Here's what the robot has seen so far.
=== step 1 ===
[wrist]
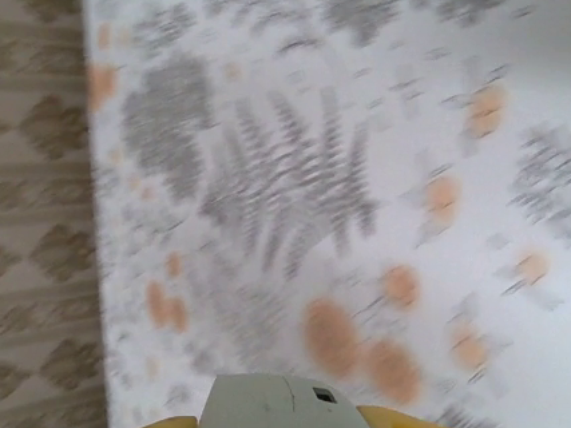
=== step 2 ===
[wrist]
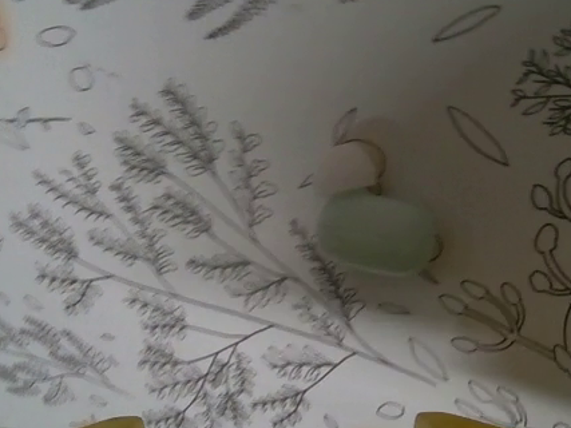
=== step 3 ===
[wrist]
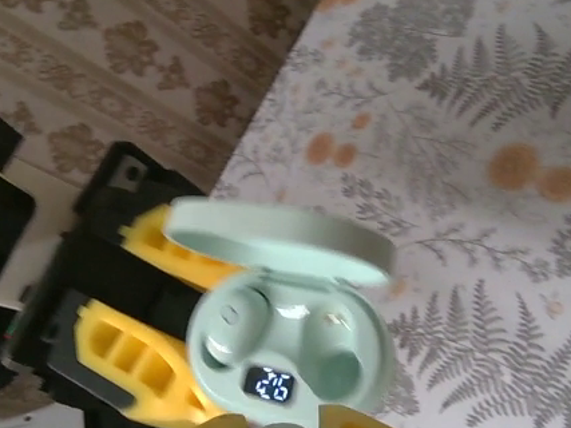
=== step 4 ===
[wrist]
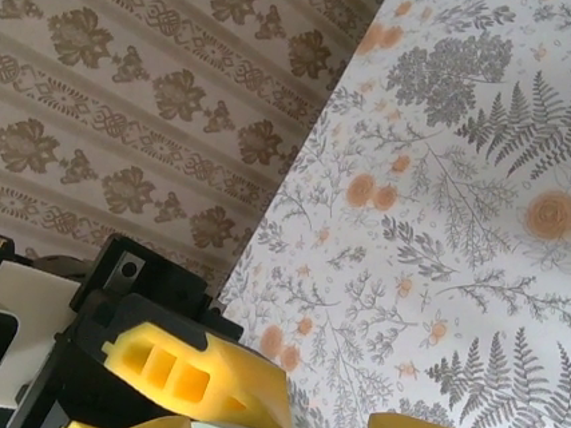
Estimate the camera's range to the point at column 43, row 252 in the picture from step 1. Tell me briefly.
Looks like 58.2 cm.
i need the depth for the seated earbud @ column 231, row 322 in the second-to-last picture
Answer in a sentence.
Its depth is about 14.2 cm.
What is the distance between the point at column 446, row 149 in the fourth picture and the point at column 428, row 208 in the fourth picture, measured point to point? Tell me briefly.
Roughly 6.2 cm in a straight line.
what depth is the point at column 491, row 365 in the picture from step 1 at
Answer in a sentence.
It's 18.8 cm away.
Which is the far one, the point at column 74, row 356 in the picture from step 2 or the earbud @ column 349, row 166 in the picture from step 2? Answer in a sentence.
The point at column 74, row 356 in the picture from step 2 sits farther back.
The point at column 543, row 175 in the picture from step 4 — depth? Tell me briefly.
Looks like 43.2 cm.
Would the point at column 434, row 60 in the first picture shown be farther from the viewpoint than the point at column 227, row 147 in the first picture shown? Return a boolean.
False
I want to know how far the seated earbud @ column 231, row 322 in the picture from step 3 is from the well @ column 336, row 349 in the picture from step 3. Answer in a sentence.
I'd say 3.0 cm.
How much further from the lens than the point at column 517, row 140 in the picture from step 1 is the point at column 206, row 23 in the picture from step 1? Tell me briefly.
Roughly 15.0 cm.
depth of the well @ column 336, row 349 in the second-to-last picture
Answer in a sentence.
It's about 13.4 cm away.
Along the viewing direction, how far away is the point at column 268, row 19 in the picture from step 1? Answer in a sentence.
The depth is 27.4 cm.
